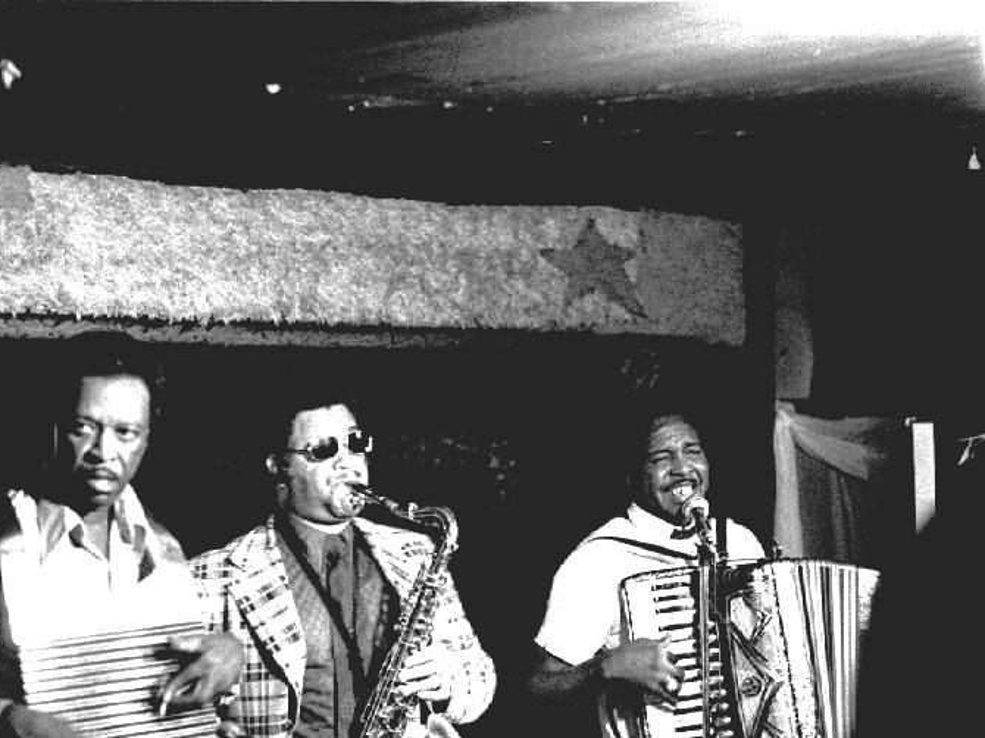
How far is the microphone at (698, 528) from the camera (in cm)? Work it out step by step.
Edge pixels: (693, 495), (707, 561)
Real size parallel to the image plane ≈ 20.0 cm
Size in pixels = sqrt((707 - 693)^2 + (561 - 495)^2) = 67 px
Focal length ≈ 1440 px
Depth = focal length * real size / size in pixels = 1440 * 20.0 / 67 = 429.9 cm
